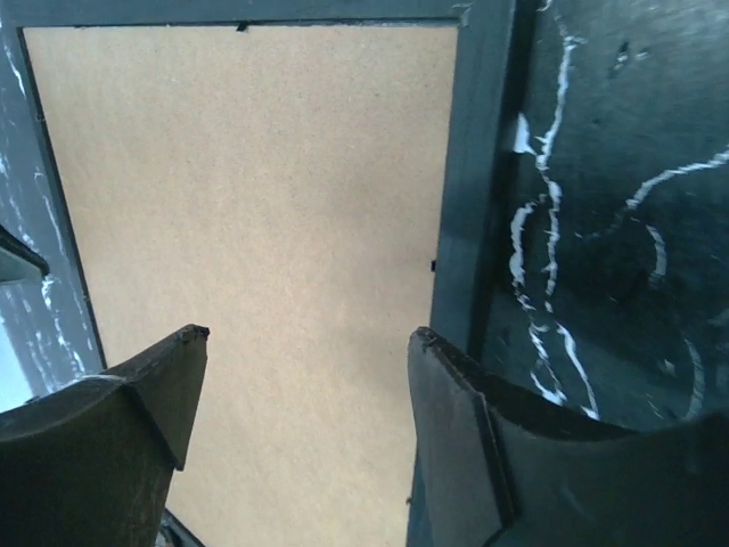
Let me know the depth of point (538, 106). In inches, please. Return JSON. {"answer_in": 5.7}
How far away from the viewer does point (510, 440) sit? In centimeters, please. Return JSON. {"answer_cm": 7.0}
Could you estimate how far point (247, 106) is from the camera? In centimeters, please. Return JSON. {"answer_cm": 20.6}
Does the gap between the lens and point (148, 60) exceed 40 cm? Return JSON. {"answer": false}
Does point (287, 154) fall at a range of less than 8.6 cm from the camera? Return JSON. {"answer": false}
